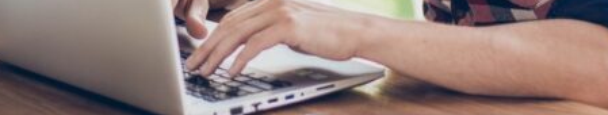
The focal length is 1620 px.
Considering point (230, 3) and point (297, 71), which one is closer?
point (297, 71)

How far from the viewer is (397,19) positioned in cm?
150

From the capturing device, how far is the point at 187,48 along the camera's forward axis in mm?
1623

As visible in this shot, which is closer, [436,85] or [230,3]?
[436,85]

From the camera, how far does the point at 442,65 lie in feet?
4.83

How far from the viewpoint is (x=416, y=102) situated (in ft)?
4.74

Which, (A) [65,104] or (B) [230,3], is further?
(B) [230,3]

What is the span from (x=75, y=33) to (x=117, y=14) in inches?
3.4

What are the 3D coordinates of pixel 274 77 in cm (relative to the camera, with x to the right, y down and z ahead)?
(-3, 2, 148)

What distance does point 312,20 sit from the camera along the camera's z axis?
4.89 feet

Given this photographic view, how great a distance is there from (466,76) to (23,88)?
1.32 feet

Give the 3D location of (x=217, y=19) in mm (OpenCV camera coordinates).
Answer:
(-98, -43, 1839)

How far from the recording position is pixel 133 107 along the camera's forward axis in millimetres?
1402

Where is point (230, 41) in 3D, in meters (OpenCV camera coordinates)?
(-0.07, -0.01, 1.47)

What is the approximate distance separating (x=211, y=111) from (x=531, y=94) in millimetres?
304

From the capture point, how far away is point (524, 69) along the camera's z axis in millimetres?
1458

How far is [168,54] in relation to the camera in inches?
51.4

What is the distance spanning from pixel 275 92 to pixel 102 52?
154mm

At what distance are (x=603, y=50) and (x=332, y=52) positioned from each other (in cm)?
24

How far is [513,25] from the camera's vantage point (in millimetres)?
1506

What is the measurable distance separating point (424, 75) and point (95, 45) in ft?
0.99
